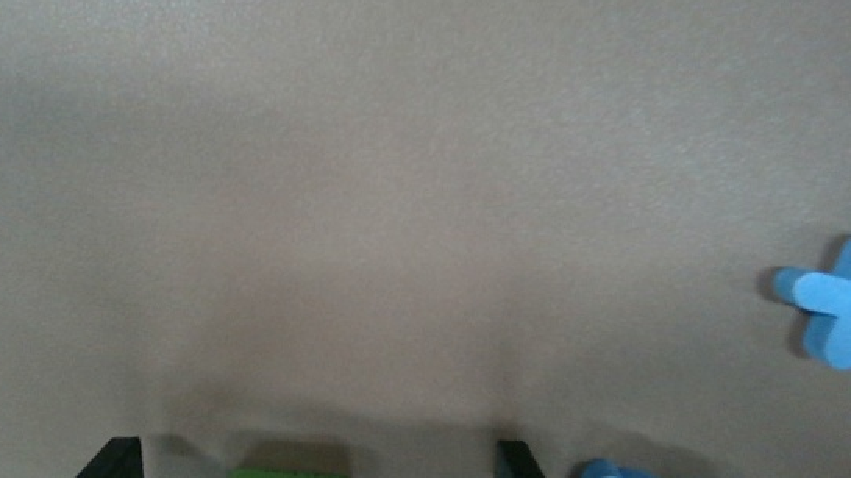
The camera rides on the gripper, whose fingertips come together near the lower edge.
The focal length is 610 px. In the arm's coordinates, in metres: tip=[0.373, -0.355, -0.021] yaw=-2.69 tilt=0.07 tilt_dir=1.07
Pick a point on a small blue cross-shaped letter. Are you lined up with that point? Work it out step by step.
Small blue cross-shaped letter: at (822, 294)
Going straight down, the gripper lands at: (318, 476)
Gap right in the image ~ 0.114 m
Gap up in the image ~ 0.054 m
Image right, in the arm's axes = (cos(yaw), sin(yaw)) = (cos(-2.69), sin(-2.69)) = (-0.900, -0.436)
Image up, in the arm's axes = (-sin(yaw), cos(yaw)) = (0.436, -0.900)
Move = gap right * image right + gap up * image up = 0.114 * (-0.900, -0.436) + 0.054 * (0.436, -0.900) = (-0.079, -0.098) m
Goal = tip + move = (0.373, -0.355) + (-0.079, -0.098) = (0.294, -0.453) m
Length of the move = sqrt((-0.079)**2 + (-0.098)**2) = 0.126 m
Lined up (within 0.02 m)? 0.126 >= 0.02, so no
